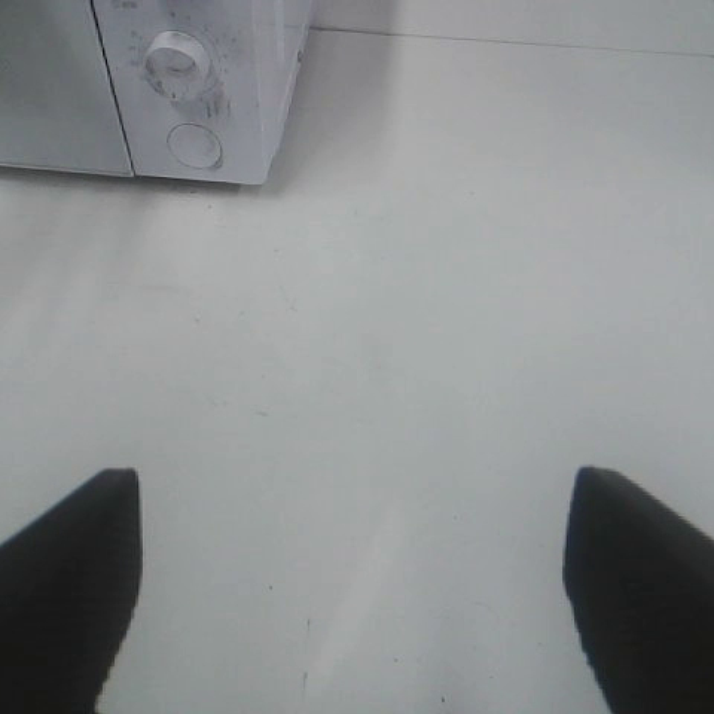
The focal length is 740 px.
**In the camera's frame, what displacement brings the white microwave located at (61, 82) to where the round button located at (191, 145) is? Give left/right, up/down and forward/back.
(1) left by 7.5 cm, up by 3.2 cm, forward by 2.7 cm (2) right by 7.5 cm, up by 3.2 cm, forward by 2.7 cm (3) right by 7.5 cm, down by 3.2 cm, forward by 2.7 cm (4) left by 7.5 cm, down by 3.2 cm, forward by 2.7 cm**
(3)

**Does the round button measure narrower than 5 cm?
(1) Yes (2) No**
(1)

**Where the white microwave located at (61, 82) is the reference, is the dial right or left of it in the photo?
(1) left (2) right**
(2)

